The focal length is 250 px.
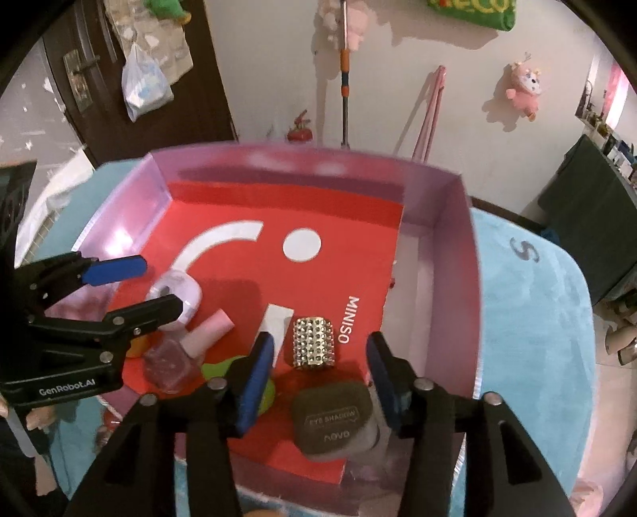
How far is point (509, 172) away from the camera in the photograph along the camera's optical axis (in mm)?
867

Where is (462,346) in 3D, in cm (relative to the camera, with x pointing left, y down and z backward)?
(-7.4, 3.6, -10.6)

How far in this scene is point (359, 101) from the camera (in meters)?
0.878

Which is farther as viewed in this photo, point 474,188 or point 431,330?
point 474,188

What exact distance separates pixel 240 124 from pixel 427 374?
1.490 metres

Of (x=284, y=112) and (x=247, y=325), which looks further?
(x=284, y=112)

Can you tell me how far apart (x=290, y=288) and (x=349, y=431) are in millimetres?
110

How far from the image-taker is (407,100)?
0.803 metres

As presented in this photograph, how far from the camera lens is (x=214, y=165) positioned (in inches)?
8.01

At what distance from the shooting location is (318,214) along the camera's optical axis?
0.689 feet

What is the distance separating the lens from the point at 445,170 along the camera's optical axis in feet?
0.490

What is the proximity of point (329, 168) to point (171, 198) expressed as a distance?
0.198 metres

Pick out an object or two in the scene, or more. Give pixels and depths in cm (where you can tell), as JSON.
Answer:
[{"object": "dark eye shadow compact", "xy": [333, 422], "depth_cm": 11.9}, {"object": "pink-capped nail polish bottle", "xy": [179, 354], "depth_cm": 14.2}, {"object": "pink box", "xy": [458, 278], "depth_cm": 13.2}, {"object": "white round-cornered case", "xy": [175, 290]}, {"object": "light blue mat", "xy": [530, 338]}, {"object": "studded silver cuff", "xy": [313, 342], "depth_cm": 13.9}]

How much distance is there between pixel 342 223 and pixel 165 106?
105.6 centimetres

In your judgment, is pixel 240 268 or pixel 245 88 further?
pixel 245 88

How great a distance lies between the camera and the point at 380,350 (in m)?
0.098

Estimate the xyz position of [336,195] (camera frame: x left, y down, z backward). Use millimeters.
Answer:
(-14, -66, -192)

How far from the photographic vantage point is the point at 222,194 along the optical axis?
219 mm
